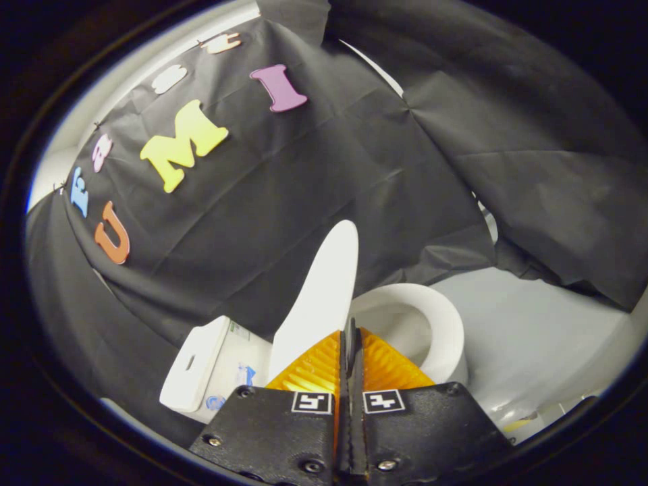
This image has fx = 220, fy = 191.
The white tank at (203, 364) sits 33.0 centimetres from the camera.
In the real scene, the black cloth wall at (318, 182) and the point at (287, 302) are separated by 68.0 centimetres, point to point.
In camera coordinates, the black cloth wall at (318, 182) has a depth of 86.4 centimetres.
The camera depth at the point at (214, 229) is 87.5 centimetres.
